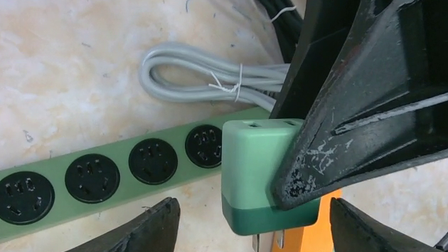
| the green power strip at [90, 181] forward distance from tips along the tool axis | 2.1 in. |
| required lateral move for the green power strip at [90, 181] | Left. |
